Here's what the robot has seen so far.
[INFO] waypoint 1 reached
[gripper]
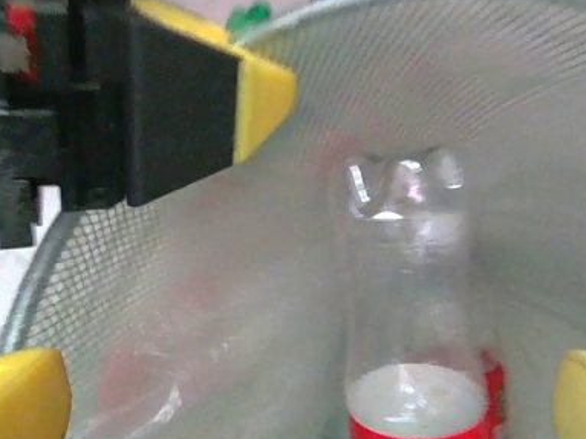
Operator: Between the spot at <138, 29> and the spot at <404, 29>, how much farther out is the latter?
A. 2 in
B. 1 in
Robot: A
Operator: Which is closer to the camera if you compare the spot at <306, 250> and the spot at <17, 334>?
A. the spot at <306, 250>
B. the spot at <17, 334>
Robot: B
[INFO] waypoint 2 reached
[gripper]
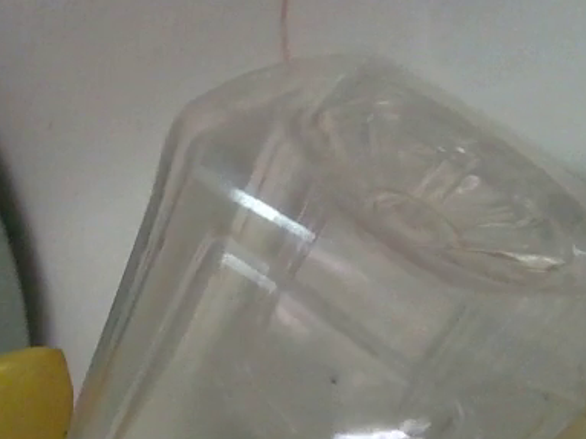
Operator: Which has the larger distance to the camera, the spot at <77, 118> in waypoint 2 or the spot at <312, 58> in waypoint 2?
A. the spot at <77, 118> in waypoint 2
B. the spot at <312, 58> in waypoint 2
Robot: A
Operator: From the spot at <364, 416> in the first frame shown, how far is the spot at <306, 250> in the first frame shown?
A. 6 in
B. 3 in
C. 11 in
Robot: B
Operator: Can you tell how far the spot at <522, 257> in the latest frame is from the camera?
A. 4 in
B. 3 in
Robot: A
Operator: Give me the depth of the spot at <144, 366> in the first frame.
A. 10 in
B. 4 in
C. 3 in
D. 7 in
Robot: A
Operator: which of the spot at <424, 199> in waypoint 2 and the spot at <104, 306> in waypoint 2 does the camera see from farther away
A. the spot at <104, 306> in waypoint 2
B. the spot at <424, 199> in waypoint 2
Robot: A
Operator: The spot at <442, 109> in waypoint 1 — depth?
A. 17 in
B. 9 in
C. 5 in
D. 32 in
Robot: B
